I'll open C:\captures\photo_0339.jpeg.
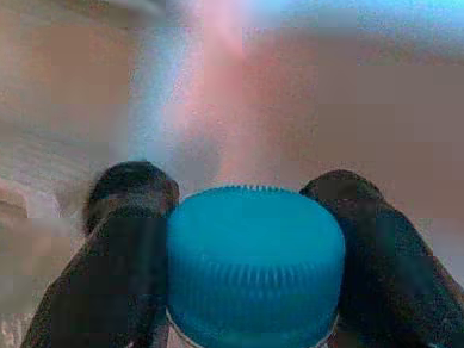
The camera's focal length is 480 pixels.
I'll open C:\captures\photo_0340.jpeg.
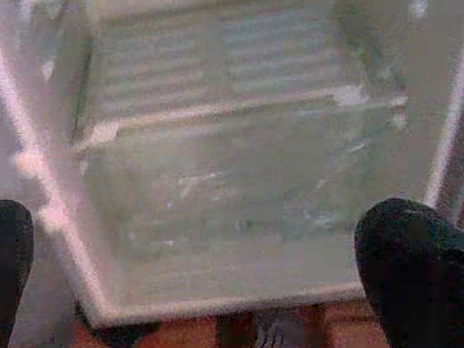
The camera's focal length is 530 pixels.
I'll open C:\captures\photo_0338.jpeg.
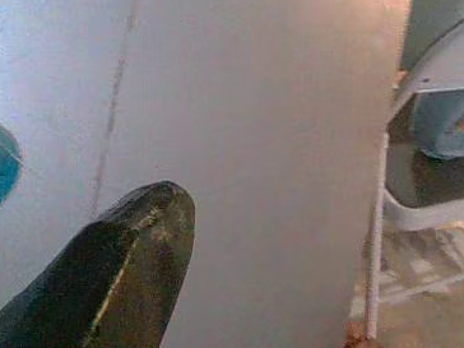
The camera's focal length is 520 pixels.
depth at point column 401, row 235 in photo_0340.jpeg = 9 cm.
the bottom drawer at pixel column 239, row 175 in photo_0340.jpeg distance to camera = 68 cm.
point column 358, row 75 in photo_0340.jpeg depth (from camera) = 59 cm.
